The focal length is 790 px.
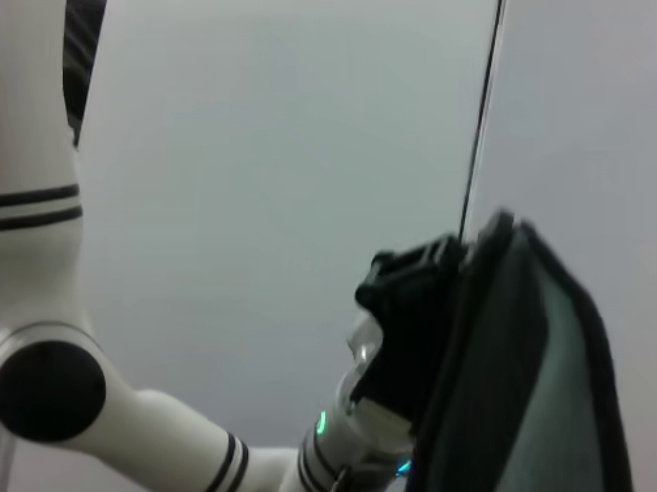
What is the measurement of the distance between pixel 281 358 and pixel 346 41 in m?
0.312

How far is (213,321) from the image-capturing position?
2.411ft

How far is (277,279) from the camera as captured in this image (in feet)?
2.413

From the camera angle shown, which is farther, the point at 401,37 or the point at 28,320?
the point at 401,37

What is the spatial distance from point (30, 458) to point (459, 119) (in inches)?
19.98

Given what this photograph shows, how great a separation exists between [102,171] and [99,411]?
0.372 m

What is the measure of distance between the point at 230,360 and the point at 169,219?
146 mm

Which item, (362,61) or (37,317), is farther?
(362,61)

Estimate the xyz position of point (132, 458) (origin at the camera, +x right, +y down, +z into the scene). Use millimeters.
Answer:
(-117, 127, 476)

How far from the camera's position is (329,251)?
2.411ft

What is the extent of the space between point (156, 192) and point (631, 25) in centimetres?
47.6

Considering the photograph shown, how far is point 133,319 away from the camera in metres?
0.742

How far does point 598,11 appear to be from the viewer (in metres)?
0.752

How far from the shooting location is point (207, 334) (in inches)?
28.89

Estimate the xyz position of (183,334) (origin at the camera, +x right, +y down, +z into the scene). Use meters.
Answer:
(-0.134, 0.083, 0.736)

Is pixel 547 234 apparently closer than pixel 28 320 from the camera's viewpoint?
No

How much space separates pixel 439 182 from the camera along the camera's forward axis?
0.736 m

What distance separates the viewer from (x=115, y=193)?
30.06 inches

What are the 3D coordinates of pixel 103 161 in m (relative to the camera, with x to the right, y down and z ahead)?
(-0.217, -0.082, 0.773)

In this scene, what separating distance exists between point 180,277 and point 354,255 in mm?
164

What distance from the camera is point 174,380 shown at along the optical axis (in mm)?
730
